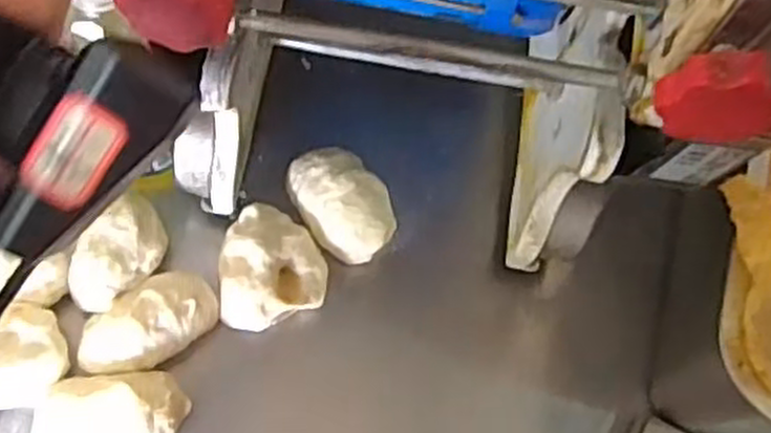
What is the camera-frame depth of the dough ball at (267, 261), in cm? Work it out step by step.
Edges: (263, 204), (263, 331)
Actual size parallel to the image plane ≈ 9.2 cm
Apparent size = 331 - 204 = 127 px
Focal length ≈ 820 px
Depth = focal length × actual size / apparent size = 820 × 9.2 / 127 = 59.4 cm
